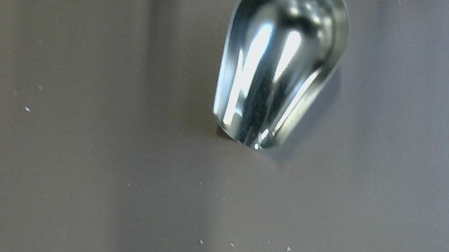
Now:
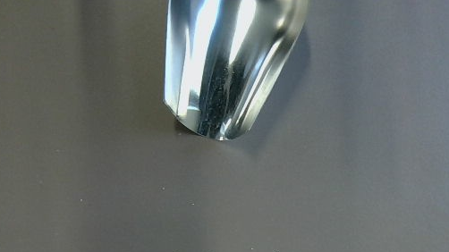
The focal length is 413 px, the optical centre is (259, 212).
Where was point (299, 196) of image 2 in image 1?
[315, 203]
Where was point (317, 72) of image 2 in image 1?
[344, 100]
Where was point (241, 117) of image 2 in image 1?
[277, 131]
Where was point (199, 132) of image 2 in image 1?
[238, 139]
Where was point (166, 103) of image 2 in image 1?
[214, 111]
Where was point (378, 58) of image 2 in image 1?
[398, 95]
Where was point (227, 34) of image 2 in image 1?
[274, 59]
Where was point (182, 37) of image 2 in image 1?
[235, 58]
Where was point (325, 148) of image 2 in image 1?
[342, 166]
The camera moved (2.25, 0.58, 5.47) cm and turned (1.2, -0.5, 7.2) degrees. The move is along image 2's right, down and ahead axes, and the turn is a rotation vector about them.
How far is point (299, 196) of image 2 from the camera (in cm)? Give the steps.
Same point in image 1: (315, 203)
Lens distortion: small
Without the rotation = (315, 203) rotated by (-1.2, 0.5, -7.2) degrees = (318, 204)
Shift in x = 318 - 299 = 19 px
Pixels from centre = 318 - 259 = 59 px
Depth = (focal length * move right - pixels from centre * move ahead) / shift = (413 * 2.25 - 59 * 5.47) / 19 = (929.25 - 322.73) / 19 = 606.52 / 19 = 31.9 cm
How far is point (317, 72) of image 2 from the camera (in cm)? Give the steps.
Same point in image 1: (344, 100)
Lens distortion: small
Without the rotation = (344, 100) rotated by (-1.2, 0.5, -7.2) degrees = (333, 99)
Shift in y = 99 - 72 = 27 px
Pixels from centre = 99 - 212 = -113 px
Depth = (focal length * move down - pixels from centre * move ahead) / shift = (413 * 0.58 - (-113) * 5.47) / 27 = (239.54 - (-618.11)) / 27 = 857.65 / 27 = 31.8 cm
